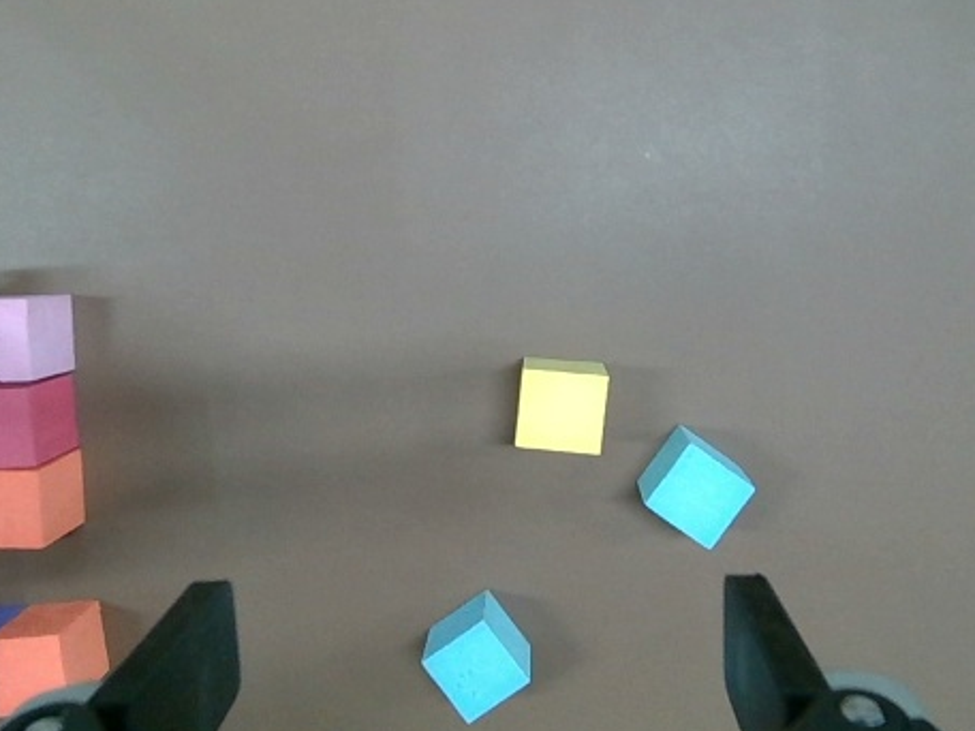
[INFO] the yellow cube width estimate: 6.1 cm.
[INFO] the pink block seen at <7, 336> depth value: 59.7 cm.
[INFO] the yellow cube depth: 60.3 cm.
